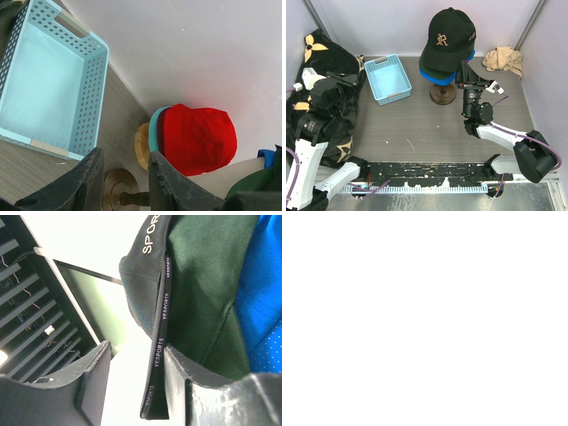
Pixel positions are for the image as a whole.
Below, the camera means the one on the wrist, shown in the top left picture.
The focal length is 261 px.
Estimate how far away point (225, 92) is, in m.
0.722
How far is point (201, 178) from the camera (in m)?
0.462
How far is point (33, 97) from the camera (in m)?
0.540
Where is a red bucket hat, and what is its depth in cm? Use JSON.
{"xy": [198, 138], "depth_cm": 63.7}
